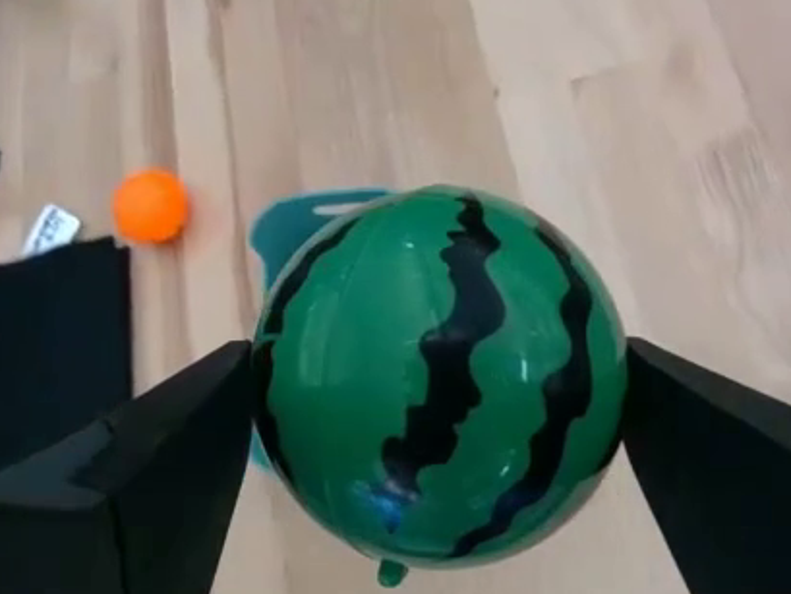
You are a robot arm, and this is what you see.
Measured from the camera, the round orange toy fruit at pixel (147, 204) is forty-two centimetres away.
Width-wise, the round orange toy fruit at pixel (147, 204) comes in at five centimetres.
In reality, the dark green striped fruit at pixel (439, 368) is five centimetres wide.
